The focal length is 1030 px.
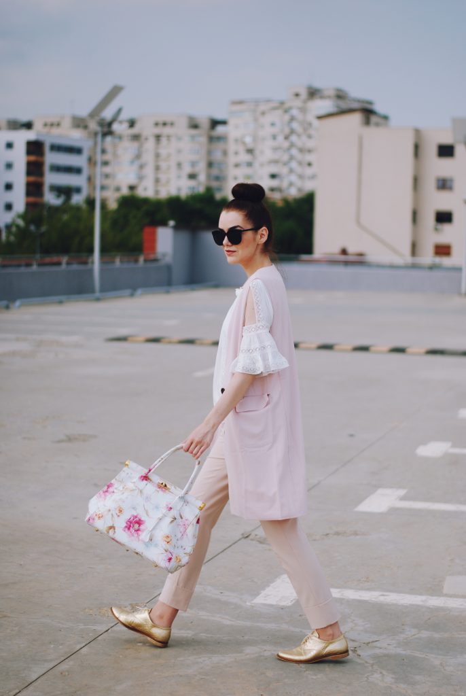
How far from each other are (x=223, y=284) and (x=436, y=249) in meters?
41.2

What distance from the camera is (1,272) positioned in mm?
26328

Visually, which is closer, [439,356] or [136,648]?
[136,648]

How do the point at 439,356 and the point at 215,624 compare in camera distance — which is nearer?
the point at 215,624

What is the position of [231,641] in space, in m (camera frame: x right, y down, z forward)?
(-0.01, 1.12, 3.94)

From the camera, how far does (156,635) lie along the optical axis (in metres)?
3.83

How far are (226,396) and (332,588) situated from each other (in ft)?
4.81

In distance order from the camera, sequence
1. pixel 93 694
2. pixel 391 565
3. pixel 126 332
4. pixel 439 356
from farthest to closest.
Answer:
1. pixel 126 332
2. pixel 439 356
3. pixel 391 565
4. pixel 93 694

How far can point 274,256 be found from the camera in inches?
156

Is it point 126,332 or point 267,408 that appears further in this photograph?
point 126,332

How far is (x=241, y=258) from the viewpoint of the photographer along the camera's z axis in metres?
3.82

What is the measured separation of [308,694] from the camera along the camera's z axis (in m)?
3.44

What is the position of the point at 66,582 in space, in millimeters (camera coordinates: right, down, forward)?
(-748, 1049, 4637)

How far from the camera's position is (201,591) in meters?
4.57

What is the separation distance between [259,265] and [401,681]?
1562 mm

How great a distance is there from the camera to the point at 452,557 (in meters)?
5.16

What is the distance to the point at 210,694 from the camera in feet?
11.2

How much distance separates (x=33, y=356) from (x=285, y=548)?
11106 mm

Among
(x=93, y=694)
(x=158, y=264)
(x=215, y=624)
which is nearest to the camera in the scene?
(x=93, y=694)

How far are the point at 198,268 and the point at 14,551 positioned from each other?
33303 millimetres

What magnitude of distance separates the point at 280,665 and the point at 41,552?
1790mm

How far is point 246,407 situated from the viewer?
3686 mm

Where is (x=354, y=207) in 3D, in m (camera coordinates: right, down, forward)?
(8.73, -10.10, 74.44)
